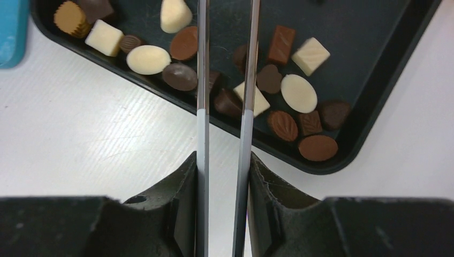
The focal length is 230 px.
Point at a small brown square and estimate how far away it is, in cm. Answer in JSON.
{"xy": [309, 119], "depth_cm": 21.6}
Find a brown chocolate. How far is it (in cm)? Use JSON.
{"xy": [282, 38], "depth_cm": 21.7}
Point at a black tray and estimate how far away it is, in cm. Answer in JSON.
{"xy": [369, 30], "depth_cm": 22.8}
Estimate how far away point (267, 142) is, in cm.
21.6
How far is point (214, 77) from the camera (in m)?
0.214
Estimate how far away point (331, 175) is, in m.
0.233
